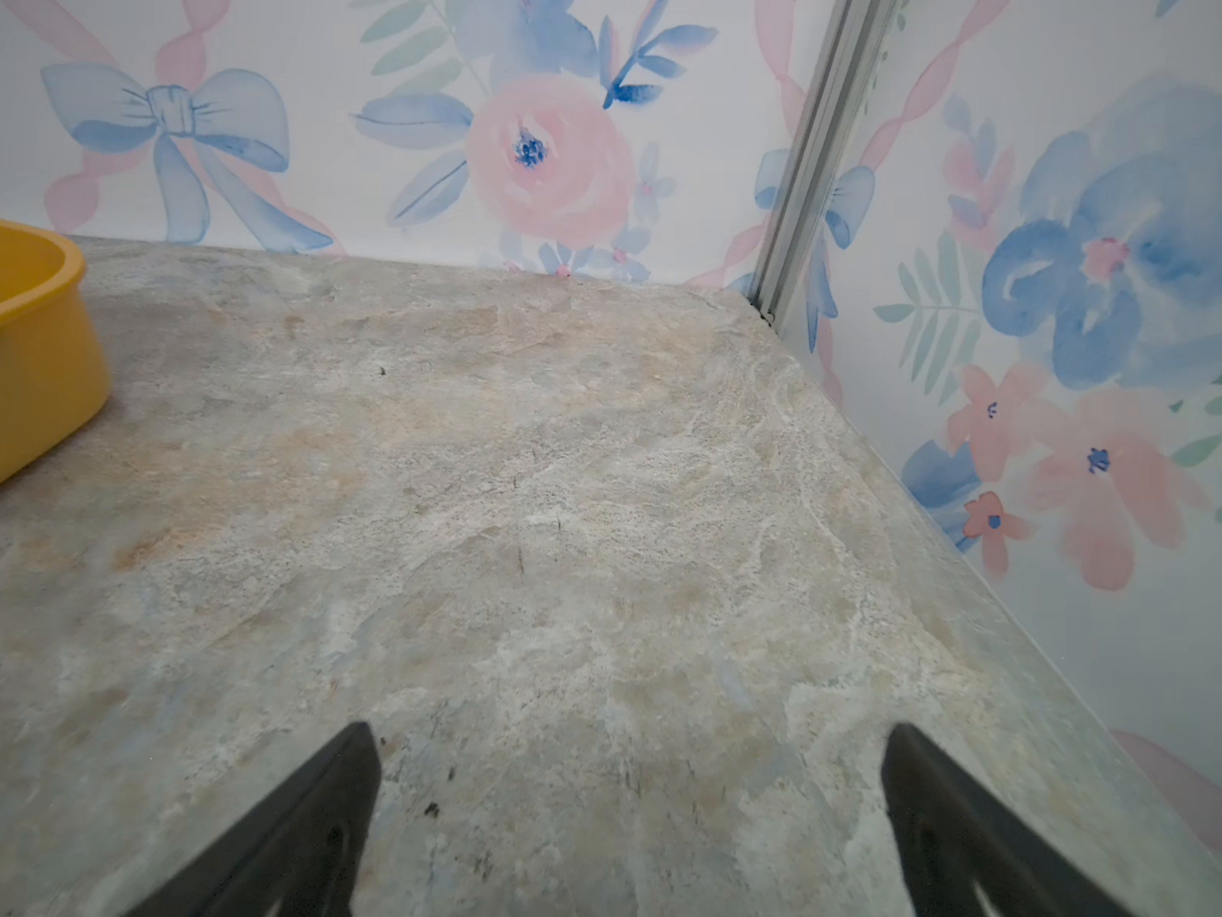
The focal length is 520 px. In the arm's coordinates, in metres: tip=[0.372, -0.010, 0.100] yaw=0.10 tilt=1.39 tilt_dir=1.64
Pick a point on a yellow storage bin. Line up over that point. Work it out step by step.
Yellow storage bin: pixel (41, 380)
Spot straight below the gripper: (592, 913)
Gap right in the picture ≈ -0.248 m
Gap up in the picture ≈ 0.142 m
Picture right, in the arm's axes = (cos(yaw), sin(yaw)) = (cos(0.10), sin(0.10)) = (0.995, 0.100)
Picture up, in the arm's axes = (-sin(yaw), cos(yaw)) = (-0.100, 0.995)
Move = gap right × picture right + gap up × picture up = -0.248 × (0.995, 0.100) + 0.142 × (-0.100, 0.995) = (-0.261, 0.116) m
New position = tip + move = (0.372, -0.010) + (-0.261, 0.116) = (0.111, 0.106) m
Distance to move = √((-0.261)² + 0.116²) = 0.286 m
Lined up before moving (within 0.02 m)? 0.286 ≥ 0.02, so no
